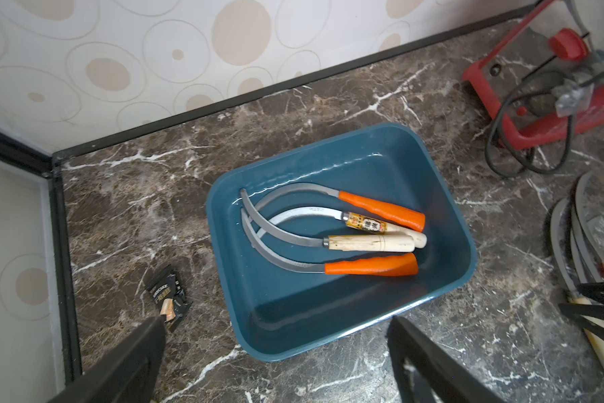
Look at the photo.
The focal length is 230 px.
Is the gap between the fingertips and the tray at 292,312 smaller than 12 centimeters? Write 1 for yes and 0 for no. 0
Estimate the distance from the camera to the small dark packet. 34.5 centimeters
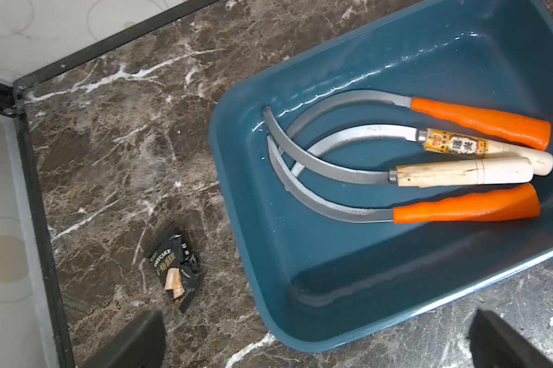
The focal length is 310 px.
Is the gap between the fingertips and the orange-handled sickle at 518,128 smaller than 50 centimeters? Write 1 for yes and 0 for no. 1
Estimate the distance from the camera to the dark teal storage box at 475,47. 36.6 centimeters
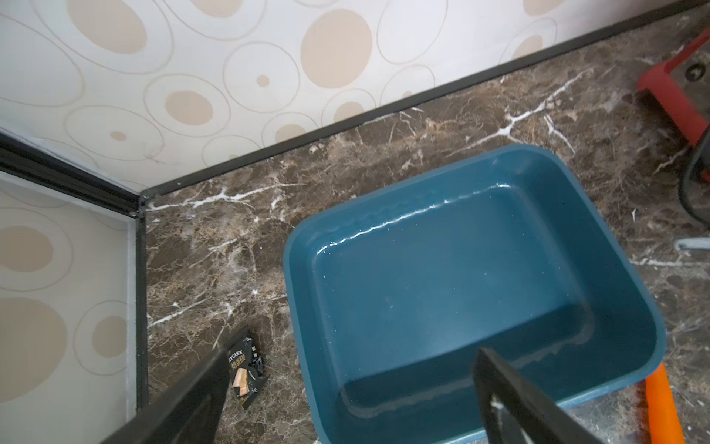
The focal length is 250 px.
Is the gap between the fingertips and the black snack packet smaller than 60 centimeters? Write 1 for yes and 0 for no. 1
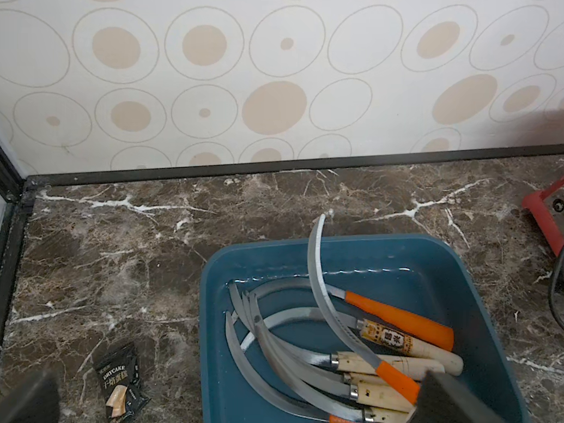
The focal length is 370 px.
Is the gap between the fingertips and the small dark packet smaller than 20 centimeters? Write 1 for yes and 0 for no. 0
